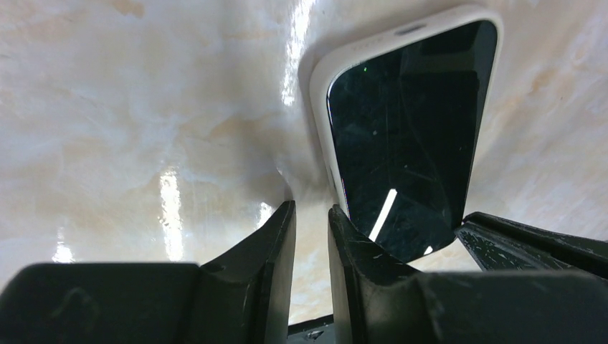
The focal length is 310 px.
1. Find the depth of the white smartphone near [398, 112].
About 122mm.
